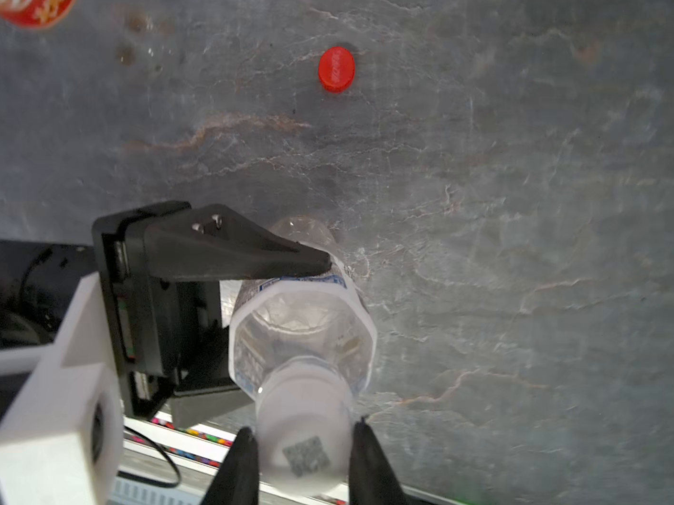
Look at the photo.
On the wrist cam picture, the white cap at (304, 448) is away from where the fingers aim, vertically, by 0.3 inches up.
The camera depth at the white cap at (304, 448) is 3.4 inches.
